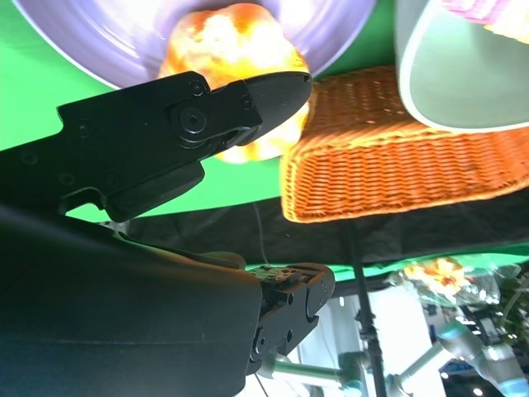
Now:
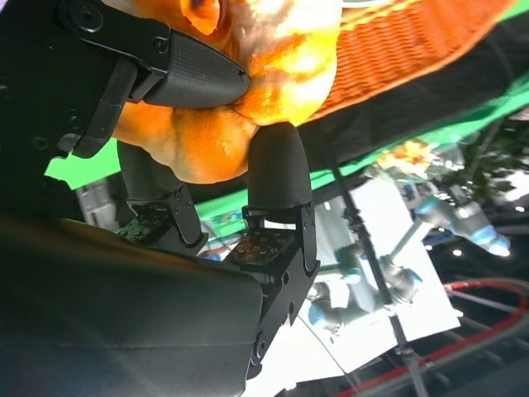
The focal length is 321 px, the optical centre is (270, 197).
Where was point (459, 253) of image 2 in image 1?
[480, 393]
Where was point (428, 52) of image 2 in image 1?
[480, 180]
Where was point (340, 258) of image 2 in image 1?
[343, 364]
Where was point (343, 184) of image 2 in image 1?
[363, 284]
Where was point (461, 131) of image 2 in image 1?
[500, 262]
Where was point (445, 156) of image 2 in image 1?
[479, 285]
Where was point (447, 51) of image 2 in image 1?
[501, 183]
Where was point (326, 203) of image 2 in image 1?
[341, 299]
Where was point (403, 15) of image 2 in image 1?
[459, 138]
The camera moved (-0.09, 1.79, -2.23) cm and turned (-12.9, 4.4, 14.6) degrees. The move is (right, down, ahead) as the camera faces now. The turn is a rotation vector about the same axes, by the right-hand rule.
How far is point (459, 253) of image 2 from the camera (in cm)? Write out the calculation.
Match in image 1: (480, 393)
Lens distortion: small
Without the rotation = (480, 393) rotated by (12.9, -4.4, -14.6) degrees = (459, 252)
Parallax in y = 252 - 253 = -1 px, too small to triangulate
Depth ≈ 479.4 cm
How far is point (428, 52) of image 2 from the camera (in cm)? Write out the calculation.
Match in image 1: (480, 180)
Lens distortion: small
Without the rotation = (480, 180) rotated by (12.9, -4.4, -14.6) degrees = (437, 58)
Parallax in x = 437 - 428 = 9 px, too small to triangulate
Depth ≈ 39.8 cm
